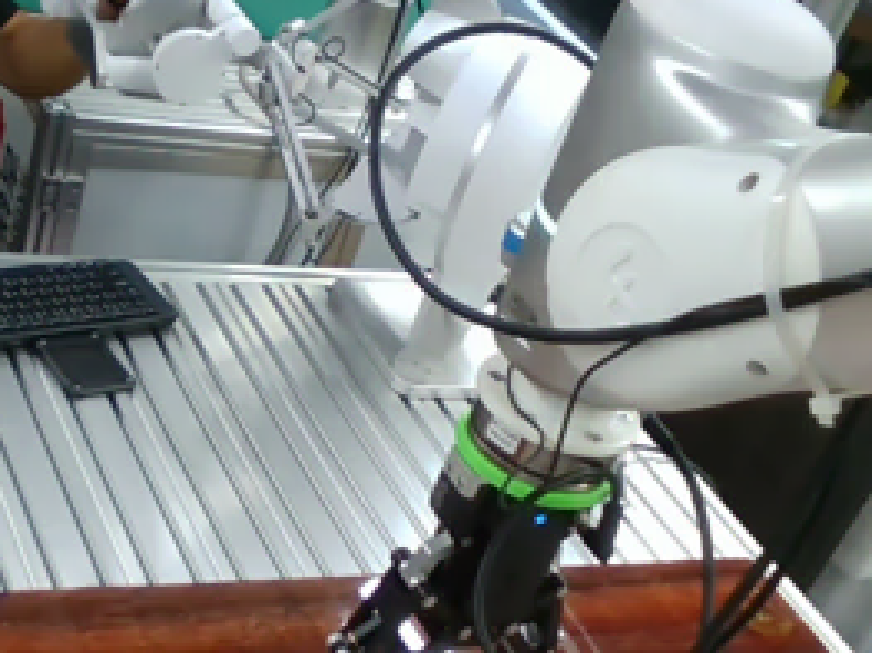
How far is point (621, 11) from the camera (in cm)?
67.8
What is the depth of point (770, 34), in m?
0.630
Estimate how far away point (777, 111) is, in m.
0.603
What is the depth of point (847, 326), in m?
0.493
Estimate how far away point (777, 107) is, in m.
0.605
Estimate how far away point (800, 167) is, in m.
0.509
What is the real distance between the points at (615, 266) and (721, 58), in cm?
13.4
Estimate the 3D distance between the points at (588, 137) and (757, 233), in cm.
20.0
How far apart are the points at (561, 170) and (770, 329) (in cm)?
22.6
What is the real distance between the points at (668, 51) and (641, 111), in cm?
2.8
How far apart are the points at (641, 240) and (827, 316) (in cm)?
7.7
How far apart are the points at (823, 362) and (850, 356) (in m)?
0.011
